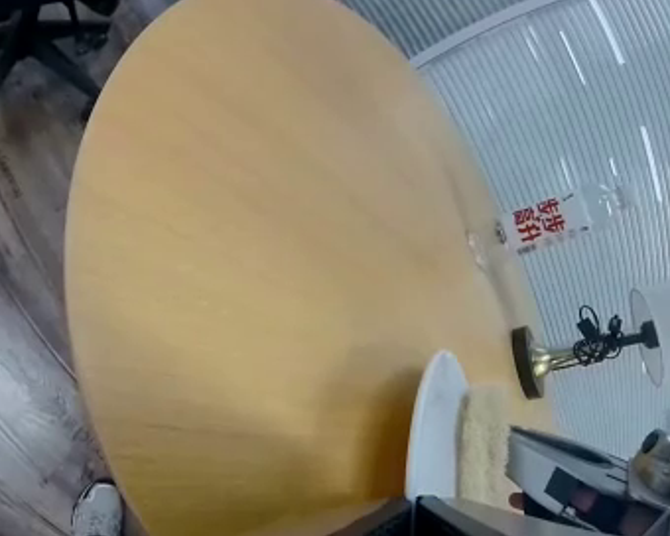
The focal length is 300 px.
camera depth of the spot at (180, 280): 10.4 cm
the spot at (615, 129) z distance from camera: 60.0 cm
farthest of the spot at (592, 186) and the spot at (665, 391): the spot at (665, 391)
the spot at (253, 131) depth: 16.1 cm
